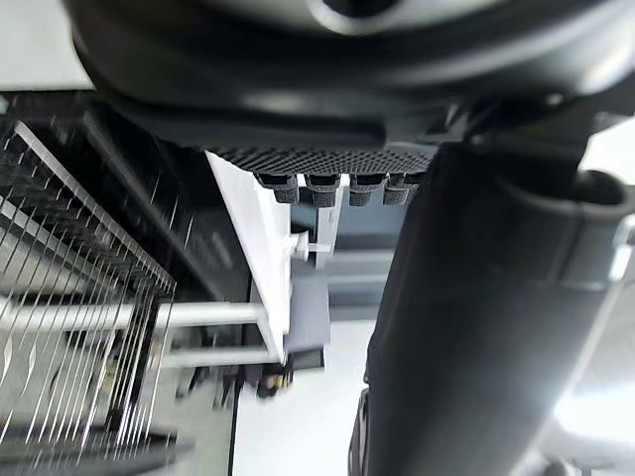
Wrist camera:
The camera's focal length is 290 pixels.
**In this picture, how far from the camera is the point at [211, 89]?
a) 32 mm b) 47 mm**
b

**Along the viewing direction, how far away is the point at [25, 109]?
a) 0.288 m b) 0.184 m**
a

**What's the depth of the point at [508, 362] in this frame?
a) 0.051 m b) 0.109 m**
a

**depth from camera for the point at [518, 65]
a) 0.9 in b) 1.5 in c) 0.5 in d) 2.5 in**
b

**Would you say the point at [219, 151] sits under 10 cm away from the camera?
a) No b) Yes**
b

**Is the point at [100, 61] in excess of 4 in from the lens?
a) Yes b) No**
b

